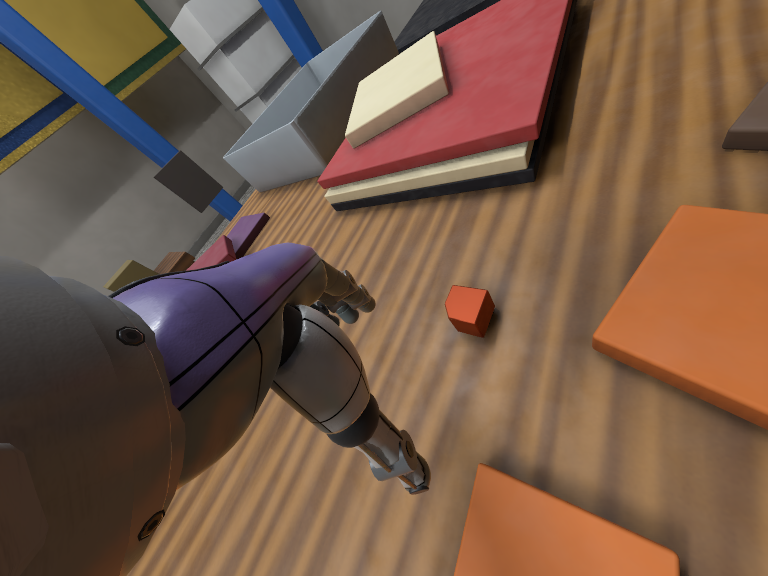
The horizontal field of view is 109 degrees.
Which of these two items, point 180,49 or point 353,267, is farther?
point 180,49

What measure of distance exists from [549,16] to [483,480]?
712 millimetres

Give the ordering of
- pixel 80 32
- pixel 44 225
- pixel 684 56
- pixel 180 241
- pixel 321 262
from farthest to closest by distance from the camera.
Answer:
1. pixel 180 241
2. pixel 44 225
3. pixel 80 32
4. pixel 684 56
5. pixel 321 262

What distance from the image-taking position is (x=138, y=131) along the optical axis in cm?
220.6

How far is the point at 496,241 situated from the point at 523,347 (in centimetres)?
15.6

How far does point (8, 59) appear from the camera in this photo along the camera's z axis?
211.0 centimetres

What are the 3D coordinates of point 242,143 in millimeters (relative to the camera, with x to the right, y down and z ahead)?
(-515, -526, 1001)

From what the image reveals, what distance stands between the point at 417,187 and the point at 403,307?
22.9 centimetres

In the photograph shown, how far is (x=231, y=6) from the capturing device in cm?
221.3

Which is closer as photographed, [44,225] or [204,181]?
[204,181]

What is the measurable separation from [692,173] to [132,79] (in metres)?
4.12

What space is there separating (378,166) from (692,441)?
51.5 cm

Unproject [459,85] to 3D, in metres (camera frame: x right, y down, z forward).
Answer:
(0.141, -0.378, 0.513)

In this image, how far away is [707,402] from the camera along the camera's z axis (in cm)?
20.4

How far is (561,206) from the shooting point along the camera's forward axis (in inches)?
14.03

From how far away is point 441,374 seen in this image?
1.042ft

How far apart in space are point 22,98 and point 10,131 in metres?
0.28

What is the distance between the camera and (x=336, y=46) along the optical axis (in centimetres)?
108.3

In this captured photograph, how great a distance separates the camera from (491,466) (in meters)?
0.25

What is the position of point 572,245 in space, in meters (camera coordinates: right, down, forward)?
(0.220, -0.050, 0.321)

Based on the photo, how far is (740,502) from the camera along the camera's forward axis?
17.5 cm

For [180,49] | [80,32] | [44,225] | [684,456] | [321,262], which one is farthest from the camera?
[180,49]

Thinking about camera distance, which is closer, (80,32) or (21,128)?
(21,128)
